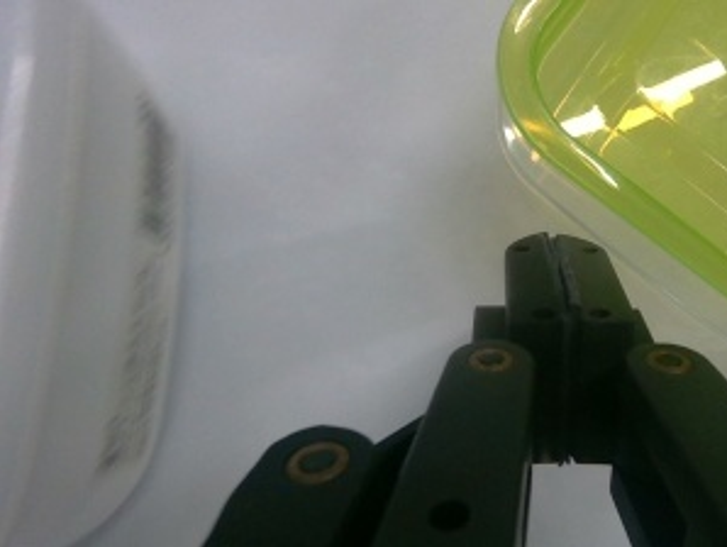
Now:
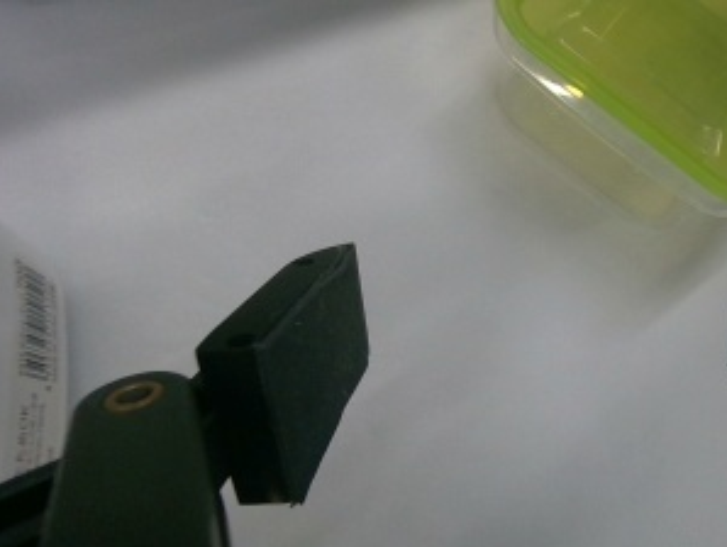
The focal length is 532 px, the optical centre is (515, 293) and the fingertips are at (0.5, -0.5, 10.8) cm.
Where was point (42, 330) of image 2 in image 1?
[162, 186]
